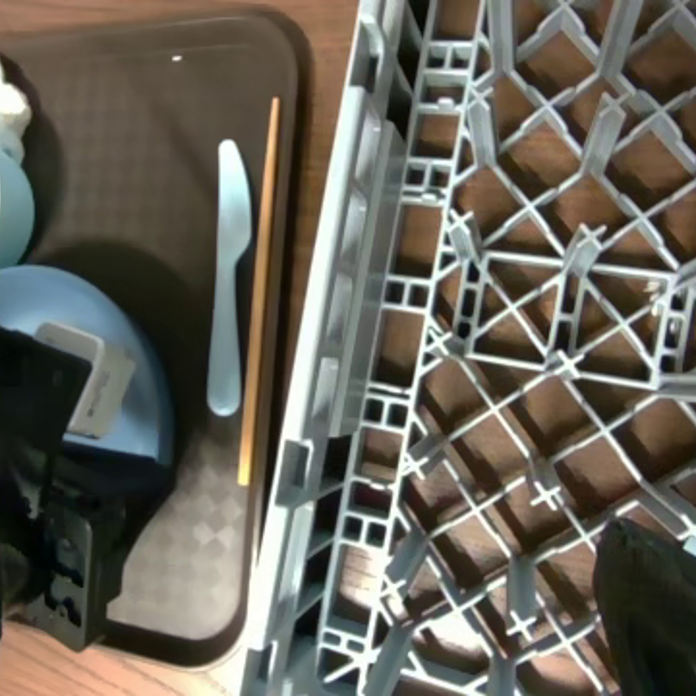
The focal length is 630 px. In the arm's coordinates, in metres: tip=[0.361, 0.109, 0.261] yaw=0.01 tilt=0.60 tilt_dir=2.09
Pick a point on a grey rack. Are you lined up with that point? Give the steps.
Grey rack: at (377, 621)
Where the gripper would land if lowered vertically: (459, 447)
Offset right in the image ≈ -0.044 m
Offset up in the image ≈ -0.097 m
Image right, in the arm's axes = (cos(yaw), sin(yaw)) = (cos(0.01), sin(0.01)) = (1.000, 0.010)
Image up, in the arm's axes = (-sin(yaw), cos(yaw)) = (-0.010, 1.000)
Move = offset right × image right + offset up × image up = -0.044 × (1.000, 0.010) + (-0.097) × (-0.010, 1.000) = (-0.043, -0.097) m
New position = tip + move = (0.361, 0.109) + (-0.043, -0.097) = (0.318, 0.012) m
Distance to move = √((-0.043)² + (-0.097)²) = 0.106 m
Lined up (within 0.02 m)? 0.106 ≥ 0.02, so no
